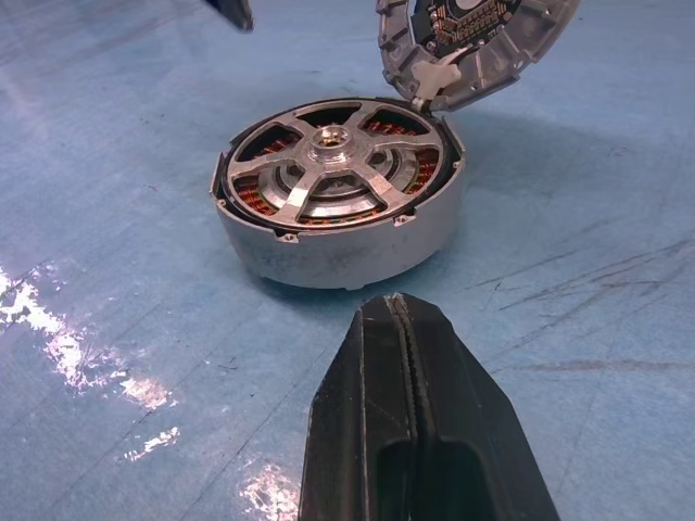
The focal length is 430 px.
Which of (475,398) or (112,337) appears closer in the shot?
(475,398)

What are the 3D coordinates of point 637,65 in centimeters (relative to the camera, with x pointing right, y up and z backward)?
(17.4, 11.6, -25.3)

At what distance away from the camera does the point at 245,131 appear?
6.94 inches

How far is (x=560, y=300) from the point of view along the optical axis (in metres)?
0.140

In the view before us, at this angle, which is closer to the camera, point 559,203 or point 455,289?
point 455,289

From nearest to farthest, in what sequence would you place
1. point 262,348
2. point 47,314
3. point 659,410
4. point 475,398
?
point 475,398 → point 659,410 → point 262,348 → point 47,314

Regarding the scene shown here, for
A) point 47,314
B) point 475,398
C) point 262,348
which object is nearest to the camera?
point 475,398

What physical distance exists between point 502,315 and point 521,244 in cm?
3.6

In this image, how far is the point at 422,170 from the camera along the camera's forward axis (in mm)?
153

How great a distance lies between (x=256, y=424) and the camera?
0.121 metres

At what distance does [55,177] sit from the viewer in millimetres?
246

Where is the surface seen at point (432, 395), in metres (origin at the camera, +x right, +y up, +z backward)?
(0.013, -0.020, -0.065)

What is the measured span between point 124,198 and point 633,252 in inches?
8.97

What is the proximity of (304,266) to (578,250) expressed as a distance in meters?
0.099

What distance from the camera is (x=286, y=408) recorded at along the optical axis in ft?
0.406

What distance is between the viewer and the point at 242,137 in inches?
6.86

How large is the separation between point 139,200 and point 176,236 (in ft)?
0.145

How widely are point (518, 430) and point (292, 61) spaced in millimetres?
329

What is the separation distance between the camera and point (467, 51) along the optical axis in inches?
6.50

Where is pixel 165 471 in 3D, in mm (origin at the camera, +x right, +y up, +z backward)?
(-49, -58, -117)

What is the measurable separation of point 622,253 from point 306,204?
0.113 meters

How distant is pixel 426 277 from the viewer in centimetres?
15.5

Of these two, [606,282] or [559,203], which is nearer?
[606,282]
